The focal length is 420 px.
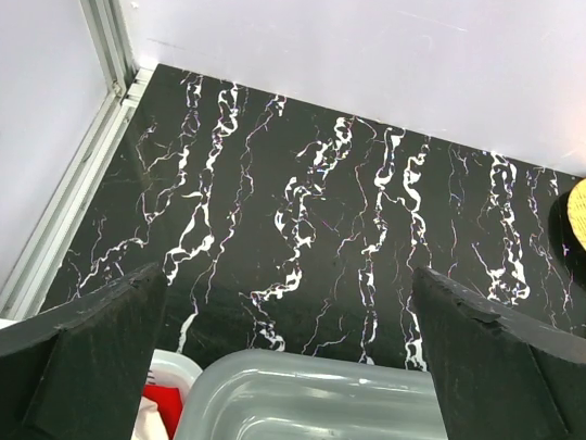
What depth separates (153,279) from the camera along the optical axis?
13.5cm

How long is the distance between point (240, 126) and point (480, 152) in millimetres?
345

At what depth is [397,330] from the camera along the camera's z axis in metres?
0.471

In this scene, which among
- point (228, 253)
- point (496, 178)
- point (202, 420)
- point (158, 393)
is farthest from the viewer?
point (496, 178)

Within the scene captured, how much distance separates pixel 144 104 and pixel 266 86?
0.165 m

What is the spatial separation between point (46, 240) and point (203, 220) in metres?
0.183

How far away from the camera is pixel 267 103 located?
58.8cm

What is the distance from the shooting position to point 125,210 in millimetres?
486

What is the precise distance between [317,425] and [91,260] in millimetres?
290

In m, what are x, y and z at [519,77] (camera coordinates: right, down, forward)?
(0.267, -0.168, 0.494)

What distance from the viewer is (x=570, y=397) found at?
6.7cm

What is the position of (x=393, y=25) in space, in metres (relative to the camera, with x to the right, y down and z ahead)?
(0.112, -0.216, 0.469)

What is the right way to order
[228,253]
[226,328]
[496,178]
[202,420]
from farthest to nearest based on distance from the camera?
[496,178]
[228,253]
[226,328]
[202,420]

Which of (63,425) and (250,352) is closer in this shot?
(63,425)

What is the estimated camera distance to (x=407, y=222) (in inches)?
21.13

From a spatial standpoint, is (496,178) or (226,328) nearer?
(226,328)

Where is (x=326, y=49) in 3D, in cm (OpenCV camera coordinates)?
(4.0, -20.8, 51.5)

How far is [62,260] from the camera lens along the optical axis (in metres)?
0.449

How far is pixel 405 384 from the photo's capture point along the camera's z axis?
30.4 centimetres

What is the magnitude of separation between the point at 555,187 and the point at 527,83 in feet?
0.605

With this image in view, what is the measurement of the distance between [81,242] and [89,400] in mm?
412

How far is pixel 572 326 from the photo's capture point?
507 mm

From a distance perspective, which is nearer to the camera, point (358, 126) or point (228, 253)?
point (228, 253)
